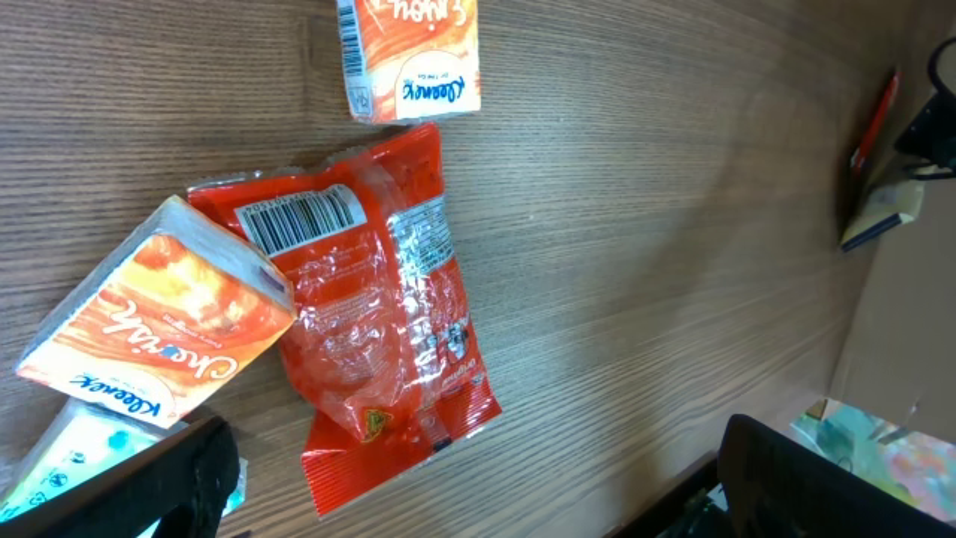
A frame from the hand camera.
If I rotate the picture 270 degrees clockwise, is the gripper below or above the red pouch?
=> Above
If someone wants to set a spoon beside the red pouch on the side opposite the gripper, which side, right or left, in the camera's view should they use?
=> Left
